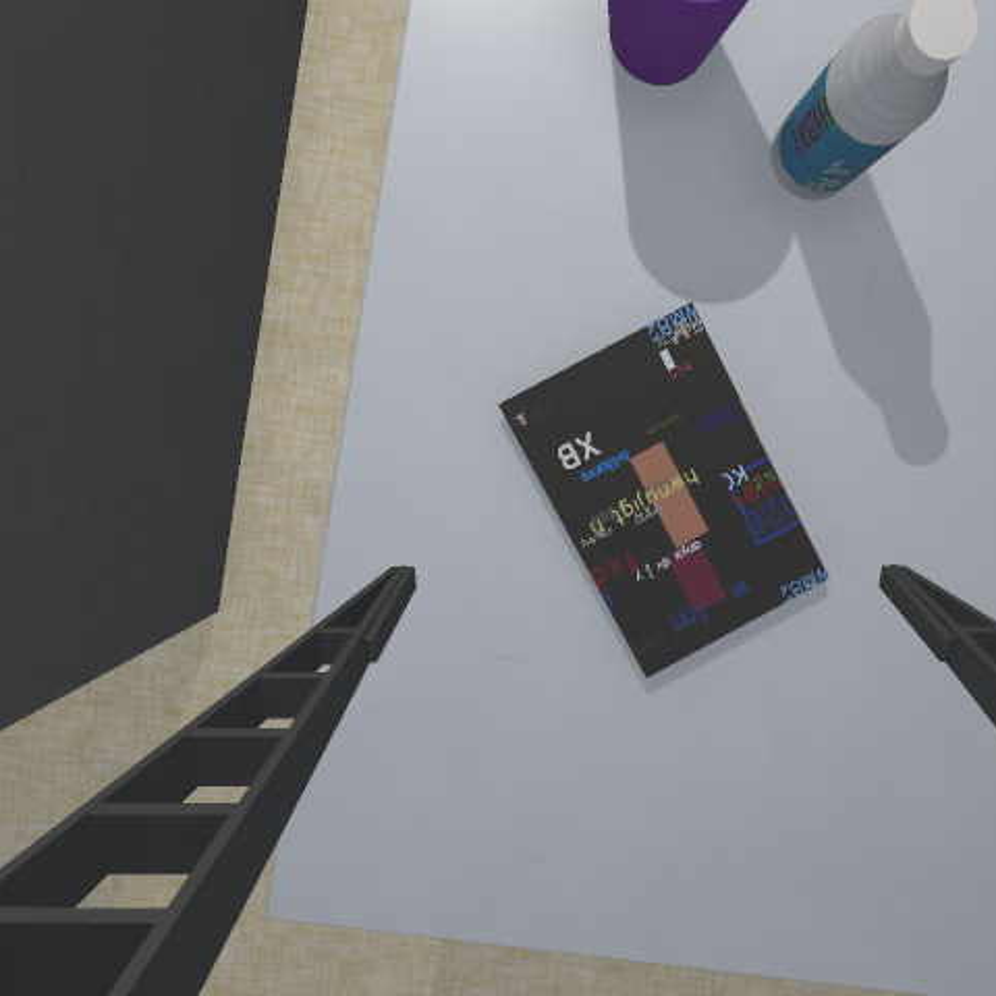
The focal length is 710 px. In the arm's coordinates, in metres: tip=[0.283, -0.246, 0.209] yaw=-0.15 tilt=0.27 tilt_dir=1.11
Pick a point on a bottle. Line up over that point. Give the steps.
Bottle: at (870, 96)
Where the gripper would land: (577, 485)
Offset right in the picture: about 0.132 m
Offset up in the picture: about 0.187 m
Picture right, in the arm's axes = (cos(yaw), sin(yaw)) = (cos(-0.15), sin(-0.15)) = (0.989, -0.149)
Picture up, in the arm's axes = (-sin(yaw), cos(yaw)) = (0.149, 0.989)
Move = offset right * picture right + offset up * picture up = 0.132 * (0.989, -0.149) + 0.187 * (0.149, 0.989) = (0.158, 0.165) m
Goal = tip + move = (0.283, -0.246) + (0.158, 0.165) = (0.441, -0.081) m
Distance to move = sqrt(0.158^2 + 0.165^2) = 0.228 m
Lined up before moving (within 0.02 m)? 0.228 >= 0.02, so no
